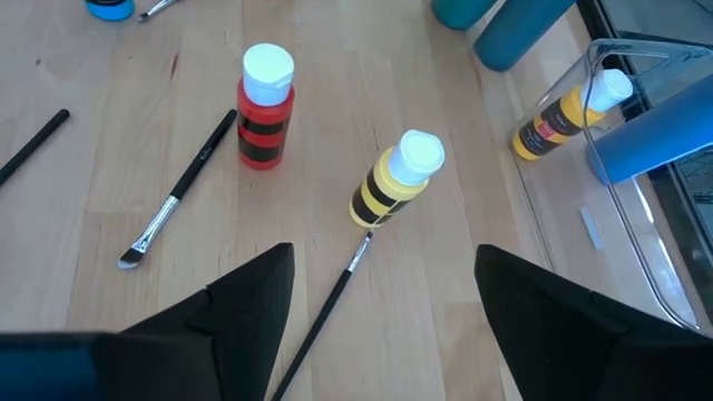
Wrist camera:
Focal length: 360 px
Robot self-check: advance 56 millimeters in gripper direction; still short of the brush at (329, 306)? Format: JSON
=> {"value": true}
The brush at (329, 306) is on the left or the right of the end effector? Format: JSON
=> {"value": "left"}
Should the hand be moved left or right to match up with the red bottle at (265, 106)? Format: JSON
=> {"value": "left"}
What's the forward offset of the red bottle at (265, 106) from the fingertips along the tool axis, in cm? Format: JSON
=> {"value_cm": 11.5}
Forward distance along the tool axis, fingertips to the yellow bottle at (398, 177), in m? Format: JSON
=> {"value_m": 0.105}
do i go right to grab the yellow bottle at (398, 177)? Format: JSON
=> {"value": true}
